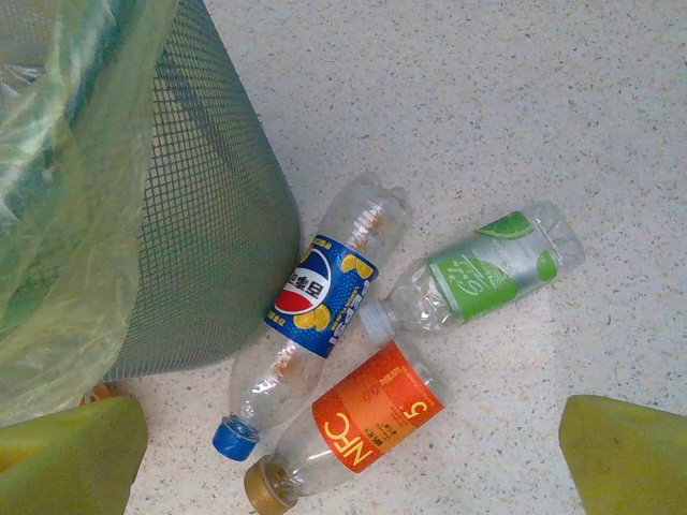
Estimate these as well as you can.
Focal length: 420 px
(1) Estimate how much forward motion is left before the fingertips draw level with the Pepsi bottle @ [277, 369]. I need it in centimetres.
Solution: 16.3 cm
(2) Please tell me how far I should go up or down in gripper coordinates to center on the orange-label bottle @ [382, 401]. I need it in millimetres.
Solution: down by 129 mm
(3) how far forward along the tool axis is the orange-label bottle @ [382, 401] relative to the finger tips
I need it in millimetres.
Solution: 135 mm
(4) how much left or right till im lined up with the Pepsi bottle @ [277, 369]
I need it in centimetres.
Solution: left by 5.0 cm
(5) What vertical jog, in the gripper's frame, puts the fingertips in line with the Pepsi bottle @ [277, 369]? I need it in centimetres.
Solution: down by 12.7 cm
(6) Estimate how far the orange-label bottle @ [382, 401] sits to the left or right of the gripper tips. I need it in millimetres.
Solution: right by 22 mm
